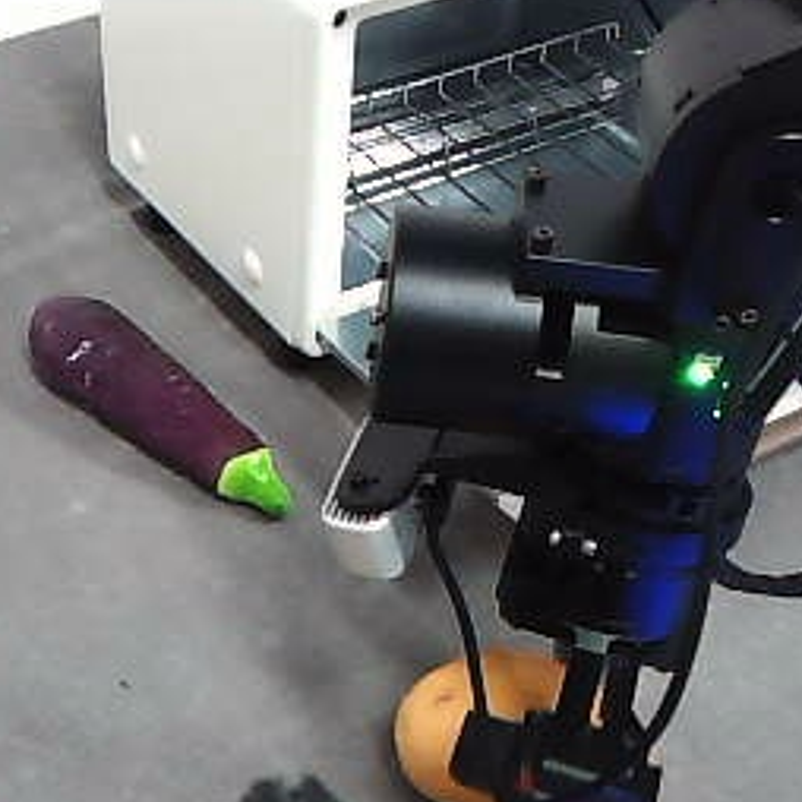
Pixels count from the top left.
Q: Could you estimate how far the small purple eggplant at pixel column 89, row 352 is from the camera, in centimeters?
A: In camera coordinates, the small purple eggplant at pixel column 89, row 352 has a depth of 66.3 centimeters.
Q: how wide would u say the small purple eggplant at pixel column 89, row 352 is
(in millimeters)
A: A gripper closing on the small purple eggplant at pixel column 89, row 352 needs an opening of about 39 millimeters.
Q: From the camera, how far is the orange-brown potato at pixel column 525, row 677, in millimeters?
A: In this image, the depth of the orange-brown potato at pixel column 525, row 677 is roughly 512 millimeters.
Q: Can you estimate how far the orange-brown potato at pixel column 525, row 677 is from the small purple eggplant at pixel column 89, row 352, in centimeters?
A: In the real scene, the small purple eggplant at pixel column 89, row 352 and the orange-brown potato at pixel column 525, row 677 are separated by 26.9 centimeters, point to point.
